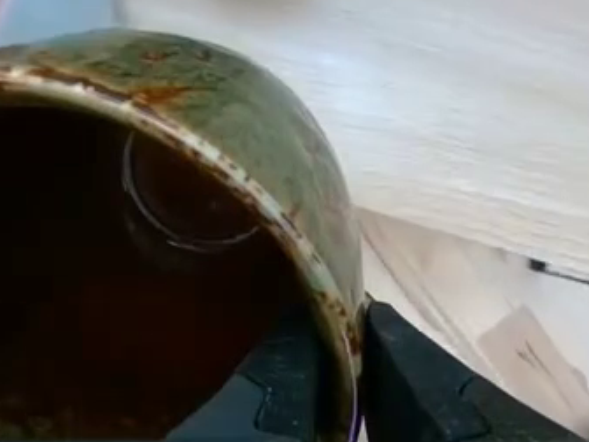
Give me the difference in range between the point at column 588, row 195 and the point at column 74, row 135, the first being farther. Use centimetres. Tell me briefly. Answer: The point at column 588, row 195 is farther by 9.9 centimetres.
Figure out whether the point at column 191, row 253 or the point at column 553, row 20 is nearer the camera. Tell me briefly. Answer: Closer: the point at column 191, row 253
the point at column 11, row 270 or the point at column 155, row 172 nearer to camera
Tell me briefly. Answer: The point at column 11, row 270 sits closer.
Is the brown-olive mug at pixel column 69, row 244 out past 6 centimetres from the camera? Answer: yes
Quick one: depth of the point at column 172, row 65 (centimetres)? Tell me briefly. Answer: Close to 9.0 centimetres.
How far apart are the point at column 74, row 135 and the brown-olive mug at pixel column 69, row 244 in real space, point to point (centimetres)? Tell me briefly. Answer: That's roughly 2.7 centimetres.
